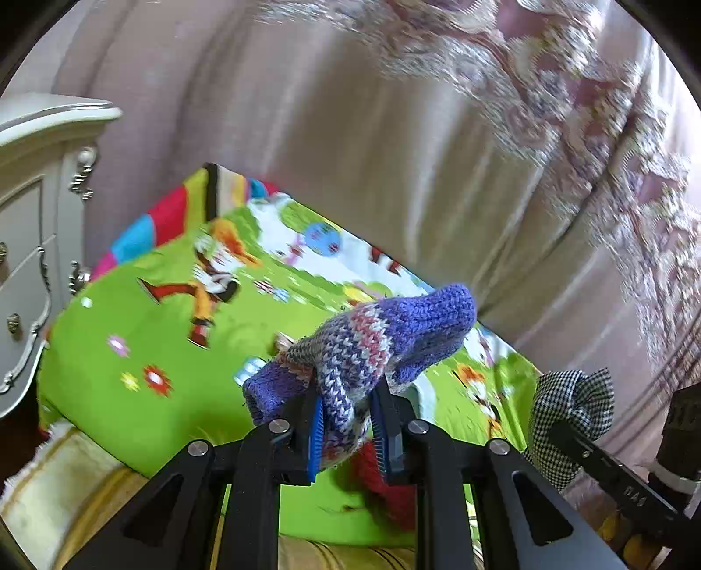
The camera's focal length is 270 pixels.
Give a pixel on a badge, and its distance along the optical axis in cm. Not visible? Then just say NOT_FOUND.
NOT_FOUND
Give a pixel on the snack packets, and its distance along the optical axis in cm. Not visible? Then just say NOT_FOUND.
NOT_FOUND
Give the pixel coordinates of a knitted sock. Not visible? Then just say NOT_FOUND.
(373, 351)
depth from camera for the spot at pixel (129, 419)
15.8 centimeters.
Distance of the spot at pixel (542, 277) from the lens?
60.9 centimeters.
